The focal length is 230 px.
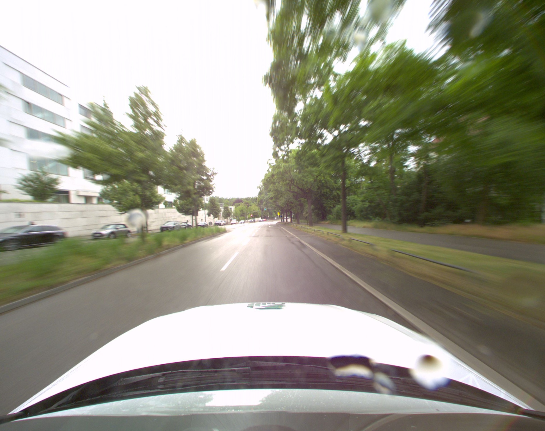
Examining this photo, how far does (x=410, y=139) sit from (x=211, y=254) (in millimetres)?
7909

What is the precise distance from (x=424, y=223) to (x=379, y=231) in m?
3.44

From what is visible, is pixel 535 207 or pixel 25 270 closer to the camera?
pixel 25 270

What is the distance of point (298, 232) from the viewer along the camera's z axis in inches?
873

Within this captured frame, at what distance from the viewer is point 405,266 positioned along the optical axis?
607cm

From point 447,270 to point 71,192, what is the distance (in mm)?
40246

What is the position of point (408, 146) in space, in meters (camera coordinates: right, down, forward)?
(2.98, -1.49, 5.24)

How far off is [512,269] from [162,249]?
433 inches

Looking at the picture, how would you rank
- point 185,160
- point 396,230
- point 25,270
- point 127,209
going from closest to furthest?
1. point 25,270
2. point 185,160
3. point 396,230
4. point 127,209

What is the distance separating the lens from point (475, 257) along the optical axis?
250 inches

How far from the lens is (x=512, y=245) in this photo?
8077 mm

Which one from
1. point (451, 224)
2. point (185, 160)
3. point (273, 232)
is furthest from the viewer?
point (273, 232)

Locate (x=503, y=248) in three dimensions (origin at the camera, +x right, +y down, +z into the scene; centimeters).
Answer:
(728, 102, 772)

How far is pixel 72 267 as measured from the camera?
621cm

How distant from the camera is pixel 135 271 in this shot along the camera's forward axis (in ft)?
22.7

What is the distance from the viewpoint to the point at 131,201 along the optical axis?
25.0 metres

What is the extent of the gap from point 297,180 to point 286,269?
1980cm

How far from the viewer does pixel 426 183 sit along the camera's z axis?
16.6 metres

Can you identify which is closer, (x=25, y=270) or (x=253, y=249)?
(x=25, y=270)

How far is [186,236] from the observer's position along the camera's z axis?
45.8ft

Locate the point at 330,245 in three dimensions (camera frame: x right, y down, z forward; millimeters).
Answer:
(2779, 1434, 11474)

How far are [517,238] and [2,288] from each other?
14.8m

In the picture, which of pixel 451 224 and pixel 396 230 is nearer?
pixel 451 224
